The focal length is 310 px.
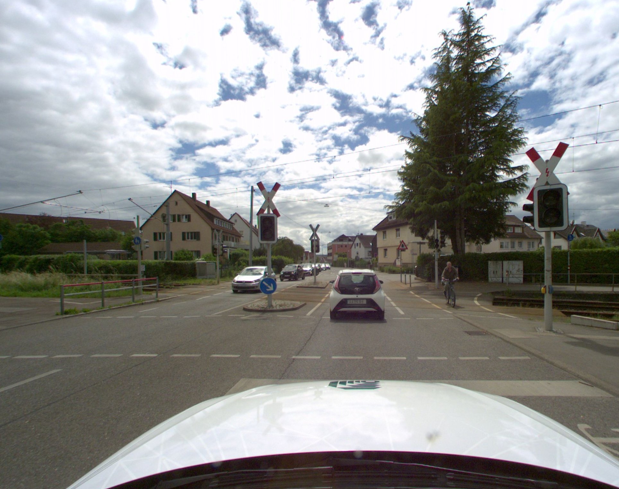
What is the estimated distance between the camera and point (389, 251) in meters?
47.5

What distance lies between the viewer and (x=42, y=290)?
1713 cm

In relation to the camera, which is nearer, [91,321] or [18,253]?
[91,321]

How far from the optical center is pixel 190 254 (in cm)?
4680

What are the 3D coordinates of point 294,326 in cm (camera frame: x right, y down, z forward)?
(-34, 204, 780)

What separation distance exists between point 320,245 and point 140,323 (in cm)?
1573

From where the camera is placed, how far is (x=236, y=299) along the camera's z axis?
1503 cm

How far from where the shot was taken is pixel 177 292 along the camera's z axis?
1907 centimetres

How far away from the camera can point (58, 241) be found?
62.3 m

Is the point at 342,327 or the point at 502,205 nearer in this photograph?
the point at 342,327

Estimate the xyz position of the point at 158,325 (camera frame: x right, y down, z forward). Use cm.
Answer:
(-391, 214, 872)

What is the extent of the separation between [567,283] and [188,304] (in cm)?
1770

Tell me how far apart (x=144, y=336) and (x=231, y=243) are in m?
45.7

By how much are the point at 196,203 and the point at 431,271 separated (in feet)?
152

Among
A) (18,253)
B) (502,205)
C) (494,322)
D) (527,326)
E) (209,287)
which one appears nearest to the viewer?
(527,326)

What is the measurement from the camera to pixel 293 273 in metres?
29.3

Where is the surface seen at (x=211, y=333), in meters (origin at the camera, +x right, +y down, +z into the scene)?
(-2.17, 2.00, 7.28)

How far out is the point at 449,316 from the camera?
29.2 ft

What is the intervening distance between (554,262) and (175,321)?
19.9 meters

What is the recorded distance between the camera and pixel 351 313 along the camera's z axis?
8.66m

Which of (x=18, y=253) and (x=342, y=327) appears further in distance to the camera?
(x=18, y=253)

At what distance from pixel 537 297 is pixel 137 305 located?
18488 millimetres

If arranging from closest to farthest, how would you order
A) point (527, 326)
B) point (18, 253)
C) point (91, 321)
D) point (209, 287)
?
point (527, 326)
point (91, 321)
point (209, 287)
point (18, 253)
